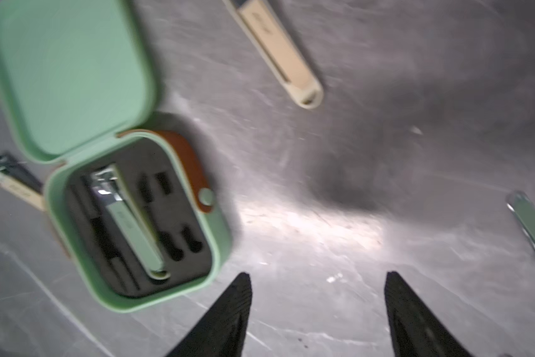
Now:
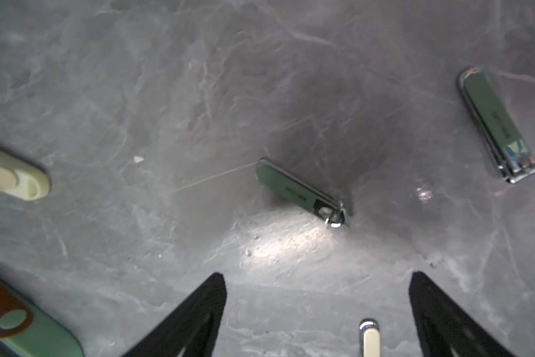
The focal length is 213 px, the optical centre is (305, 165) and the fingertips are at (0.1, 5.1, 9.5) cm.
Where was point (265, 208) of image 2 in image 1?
[493, 230]
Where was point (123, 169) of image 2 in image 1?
[397, 130]
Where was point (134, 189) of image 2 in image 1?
[391, 151]
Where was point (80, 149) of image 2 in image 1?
[370, 91]
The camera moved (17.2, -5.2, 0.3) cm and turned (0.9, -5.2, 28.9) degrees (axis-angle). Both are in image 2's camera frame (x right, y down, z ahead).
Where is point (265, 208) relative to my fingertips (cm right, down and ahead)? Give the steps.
Match in image 1: (493, 230)
Lens distortion: small
Corrected for the turn = (493, 230) rotated by (-0.9, 5.2, -28.9) degrees = (540, 126)
Shift in x = 540 − 265 = 275 px
Pixels from centre = 540 − 305 = 235 px
Depth = (focal length × move right − pixels from centre × move ahead) / shift = (213 × 17.2 − 235 × 0.3) / 275 = (3663.6 − 70.5) / 275 = 3593.1 / 275 = 13.1 cm
Right of the camera ≈ -2.5 cm
Down from the camera ≈ 2.5 cm
Offset = (right, down, depth) − fingertips = (-2.5, 2.5, 13.1) − (0.1, 5.1, 9.5) = (-2.6, -2.6, 3.6) cm
Would closing now pinch that exact spot? no
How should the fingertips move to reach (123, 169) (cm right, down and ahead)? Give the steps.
Match in image 1: (397, 130)
Lens distortion: small
Corrected for the turn = (397, 130) rotated by (-0.9, 5.2, -28.9) degrees = (391, 86)
Shift in x = 391 − 123 = 268 px
Pixels from centre = 391 − 305 = 86 px
Depth = (focal length × move right − pixels from centre × move ahead) / shift = (213 × 17.2 − 86 × 0.3) / 268 = (3663.6 − 25.8) / 268 = 3637.8 / 268 = 13.6 cm
Right of the camera = (x − centre x) × depth / focal length = (123 − 305) × 13.6 / 213 = -11.6 cm
Down from the camera = (y − centre y) × depth / focal length = (169 − 165) × 13.6 / 213 = 0.3 cm
Offset = (right, down, depth) − fingertips = (-11.6, 0.3, 13.6) − (0.1, 5.1, 9.5) = (-11.7, -4.8, 4.1) cm
Would closing now pinch that exact spot? no
